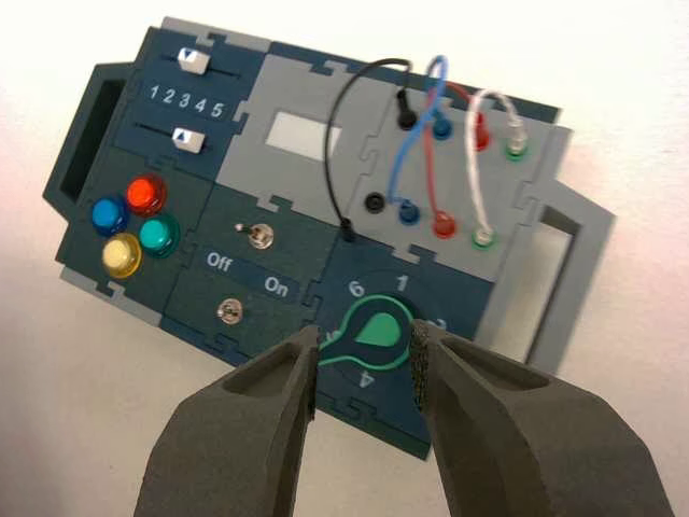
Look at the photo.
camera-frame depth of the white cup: not found
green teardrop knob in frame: yes
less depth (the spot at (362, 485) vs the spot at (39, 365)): the spot at (362, 485)
